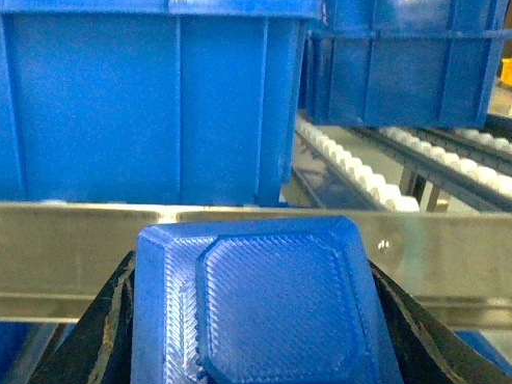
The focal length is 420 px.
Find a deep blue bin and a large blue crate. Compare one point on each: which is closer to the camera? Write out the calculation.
Deep blue bin: pixel (298, 344), depth ≈ 6.4 cm
Large blue crate: pixel (105, 96), depth ≈ 33.1 cm
Depths: 6.4 < 33.1
Answer: deep blue bin
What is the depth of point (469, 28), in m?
0.719
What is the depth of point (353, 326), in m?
0.069
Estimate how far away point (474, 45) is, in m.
0.721
